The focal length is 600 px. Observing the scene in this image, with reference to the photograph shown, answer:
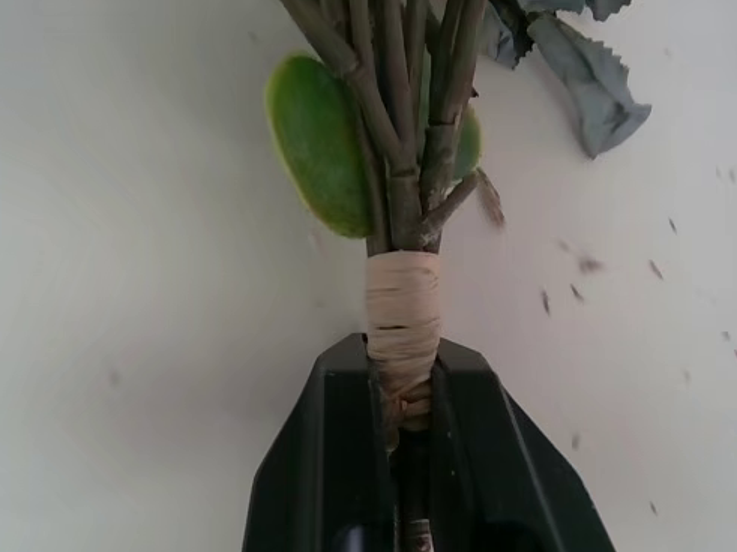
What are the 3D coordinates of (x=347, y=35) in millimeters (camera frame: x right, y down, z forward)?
(-3, -34, 86)

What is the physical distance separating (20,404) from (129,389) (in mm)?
17

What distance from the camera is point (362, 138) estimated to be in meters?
0.089

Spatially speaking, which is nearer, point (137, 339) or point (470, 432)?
point (470, 432)

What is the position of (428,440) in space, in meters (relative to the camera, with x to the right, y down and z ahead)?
(0.009, 0.024, 0.085)

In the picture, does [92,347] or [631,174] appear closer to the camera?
[92,347]

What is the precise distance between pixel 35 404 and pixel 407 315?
0.197 ft

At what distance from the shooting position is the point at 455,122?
90mm

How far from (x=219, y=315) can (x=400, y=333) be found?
1.25 inches

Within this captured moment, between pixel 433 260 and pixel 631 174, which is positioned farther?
pixel 631 174

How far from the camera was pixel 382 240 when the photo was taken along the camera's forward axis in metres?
0.089

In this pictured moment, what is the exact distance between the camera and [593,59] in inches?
5.08

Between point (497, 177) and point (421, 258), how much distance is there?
0.147 feet

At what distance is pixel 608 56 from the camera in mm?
129

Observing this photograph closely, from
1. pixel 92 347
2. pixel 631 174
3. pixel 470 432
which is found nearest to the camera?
pixel 470 432

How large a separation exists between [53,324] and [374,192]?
55 mm

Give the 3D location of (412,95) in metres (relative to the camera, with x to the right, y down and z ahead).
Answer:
(0.006, -0.026, 0.088)

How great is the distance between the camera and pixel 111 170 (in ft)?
0.315

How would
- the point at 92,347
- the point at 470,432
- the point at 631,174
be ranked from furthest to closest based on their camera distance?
the point at 631,174, the point at 92,347, the point at 470,432

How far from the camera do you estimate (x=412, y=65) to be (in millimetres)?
88

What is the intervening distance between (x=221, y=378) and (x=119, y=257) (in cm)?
2.6

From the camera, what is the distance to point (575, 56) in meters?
0.129

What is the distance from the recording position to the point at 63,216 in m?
0.094
